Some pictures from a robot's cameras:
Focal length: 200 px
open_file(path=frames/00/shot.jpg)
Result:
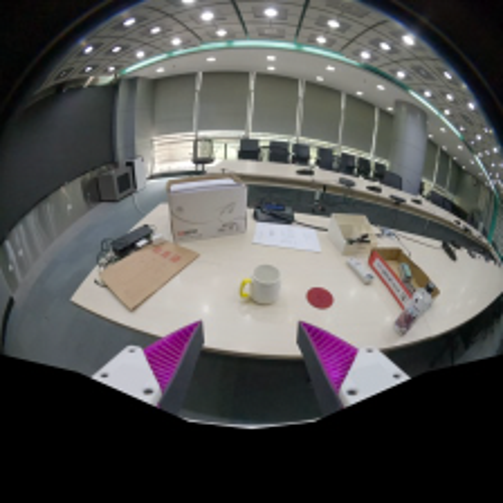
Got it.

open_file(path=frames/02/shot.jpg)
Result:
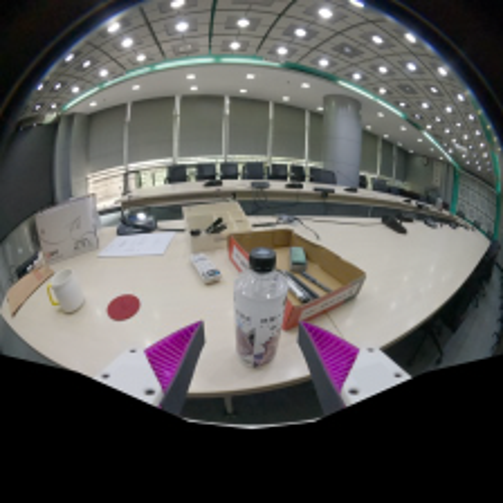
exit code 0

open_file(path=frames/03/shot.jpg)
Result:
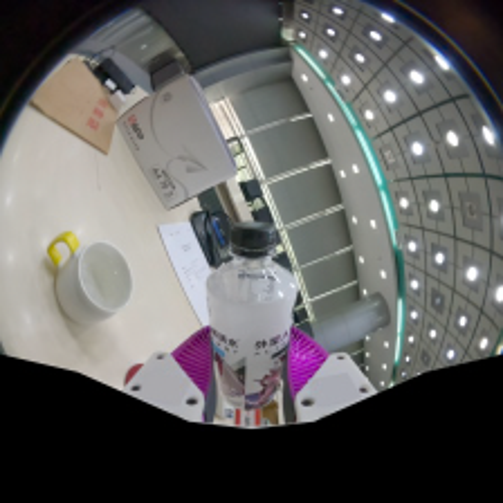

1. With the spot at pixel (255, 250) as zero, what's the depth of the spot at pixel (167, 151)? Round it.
31 cm
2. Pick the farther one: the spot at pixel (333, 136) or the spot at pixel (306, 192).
the spot at pixel (306, 192)
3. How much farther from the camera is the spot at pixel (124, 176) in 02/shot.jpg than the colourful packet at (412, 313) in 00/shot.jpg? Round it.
360 cm
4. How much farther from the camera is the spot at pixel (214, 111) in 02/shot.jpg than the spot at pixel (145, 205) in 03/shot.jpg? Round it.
391 cm
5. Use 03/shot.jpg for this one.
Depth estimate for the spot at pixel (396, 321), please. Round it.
356 cm
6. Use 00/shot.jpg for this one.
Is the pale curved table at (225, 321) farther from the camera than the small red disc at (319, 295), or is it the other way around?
the small red disc
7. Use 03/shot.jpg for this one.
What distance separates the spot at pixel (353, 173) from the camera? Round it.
369 cm
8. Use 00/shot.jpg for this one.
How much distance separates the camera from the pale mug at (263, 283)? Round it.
51 cm
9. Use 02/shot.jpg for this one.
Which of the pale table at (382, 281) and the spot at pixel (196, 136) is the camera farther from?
the spot at pixel (196, 136)
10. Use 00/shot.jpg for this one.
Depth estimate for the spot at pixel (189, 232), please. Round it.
77 cm
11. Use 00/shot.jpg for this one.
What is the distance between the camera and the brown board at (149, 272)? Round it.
62 cm
